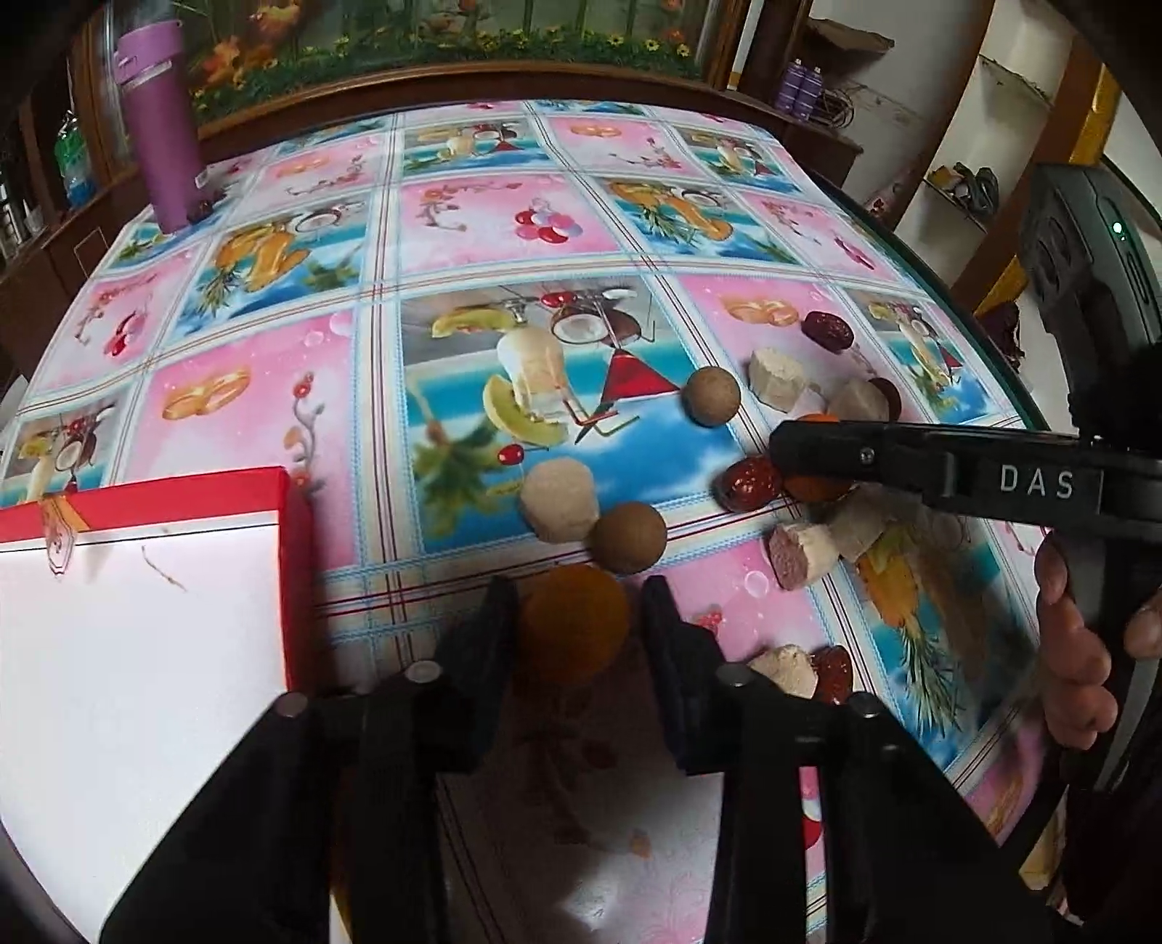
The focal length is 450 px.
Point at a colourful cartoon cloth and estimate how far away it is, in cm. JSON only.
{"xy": [409, 309], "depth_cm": 18.2}
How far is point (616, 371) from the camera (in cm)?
17.8
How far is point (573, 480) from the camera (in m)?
0.134
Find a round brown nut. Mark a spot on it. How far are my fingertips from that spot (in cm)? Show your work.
Where the fingertips would meet: pixel (574, 595), depth ~ 13.1 cm
Round brown nut: pixel (627, 539), depth ~ 12.2 cm
Forward = object depth - fingertip depth = 12.2 - 13.1 = -0.9 cm
Right of the fingertips ~ 1.4 cm
Down from the fingertips ~ -1.8 cm
Distance = sqrt(forward**2 + right**2 + down**2) = sqrt((-0.9)**2 + 1.4**2 + (-1.8)**2) = 2.5 cm
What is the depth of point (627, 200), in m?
0.268
